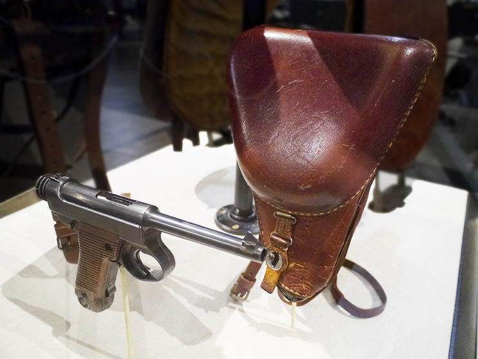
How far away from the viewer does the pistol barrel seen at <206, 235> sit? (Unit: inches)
approx. 22.1 in
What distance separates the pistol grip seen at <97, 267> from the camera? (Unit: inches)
approx. 24.0 in
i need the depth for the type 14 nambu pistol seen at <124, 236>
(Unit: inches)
approx. 22.9 in
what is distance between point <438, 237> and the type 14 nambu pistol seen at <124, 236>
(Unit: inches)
approx. 17.5 in
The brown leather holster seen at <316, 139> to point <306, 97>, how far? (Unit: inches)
approx. 2.0 in
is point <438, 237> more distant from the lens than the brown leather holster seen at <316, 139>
yep
